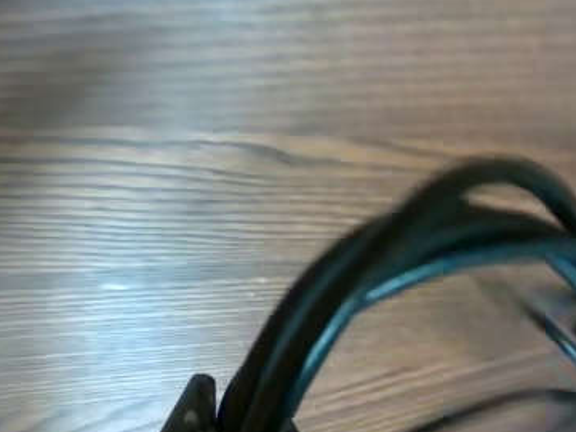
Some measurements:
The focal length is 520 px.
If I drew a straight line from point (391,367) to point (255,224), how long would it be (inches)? roughly 6 in
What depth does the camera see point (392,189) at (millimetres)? roughly 297 mm
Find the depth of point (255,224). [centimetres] roughly 27 cm
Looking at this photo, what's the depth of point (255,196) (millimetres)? roughly 265 mm
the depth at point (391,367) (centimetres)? roughly 37 cm
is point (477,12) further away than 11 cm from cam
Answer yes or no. yes
